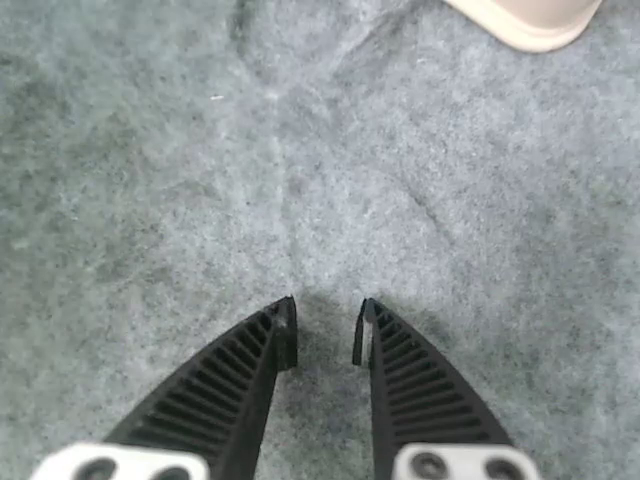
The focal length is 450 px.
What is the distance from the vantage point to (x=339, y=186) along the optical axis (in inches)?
5.10

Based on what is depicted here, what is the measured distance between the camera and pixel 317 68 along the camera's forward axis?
0.131 meters

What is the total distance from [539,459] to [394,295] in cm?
6.2

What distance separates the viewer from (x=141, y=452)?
7.2 centimetres

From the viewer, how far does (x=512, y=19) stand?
133 mm

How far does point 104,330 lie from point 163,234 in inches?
1.18

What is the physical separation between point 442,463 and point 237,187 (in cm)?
8.7

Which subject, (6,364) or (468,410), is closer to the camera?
(468,410)

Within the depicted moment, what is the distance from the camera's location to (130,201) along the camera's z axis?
4.93 inches

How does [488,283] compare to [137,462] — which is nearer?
[137,462]

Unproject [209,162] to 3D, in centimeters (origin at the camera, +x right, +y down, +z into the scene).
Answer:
(-3.4, -2.2, 12.7)

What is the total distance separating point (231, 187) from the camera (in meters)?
0.127

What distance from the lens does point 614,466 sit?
13.0 cm

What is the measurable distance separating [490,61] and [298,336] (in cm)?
10.0

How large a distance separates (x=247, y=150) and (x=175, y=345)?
0.058m

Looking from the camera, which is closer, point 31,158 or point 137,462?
point 137,462

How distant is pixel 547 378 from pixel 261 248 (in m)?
0.090

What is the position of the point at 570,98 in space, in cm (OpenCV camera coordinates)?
(7.3, -4.3, 13.8)

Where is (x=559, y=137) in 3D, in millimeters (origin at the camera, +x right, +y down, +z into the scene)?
(69, -31, 137)

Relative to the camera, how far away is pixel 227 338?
103mm

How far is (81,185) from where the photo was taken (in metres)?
0.125
